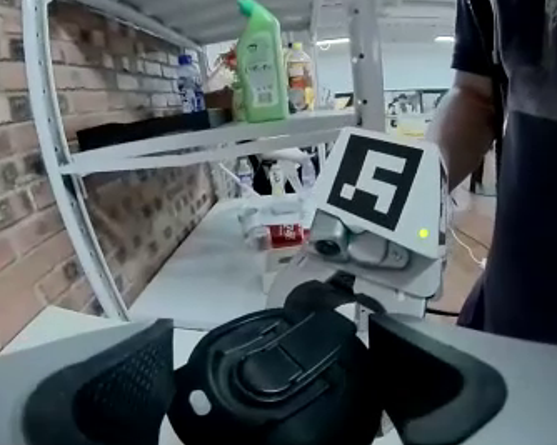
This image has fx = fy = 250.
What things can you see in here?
A green bottle, other bottles, a dark box-like object, metal shelves, a brick wall, a black-and-white marker, a person and a black gripper.
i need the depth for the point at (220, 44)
approximately 112.5 centimeters
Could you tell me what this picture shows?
A gripper with black fingers reaches toward a white metal shelving unit beside a brick wall, with bottles on the shelves, a black-and-white square marker in front and a person standing at the right.
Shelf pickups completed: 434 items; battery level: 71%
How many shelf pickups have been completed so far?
434 items
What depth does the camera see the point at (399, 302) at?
approximately 15.5 centimeters
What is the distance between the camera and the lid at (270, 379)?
approximately 9.3 centimeters
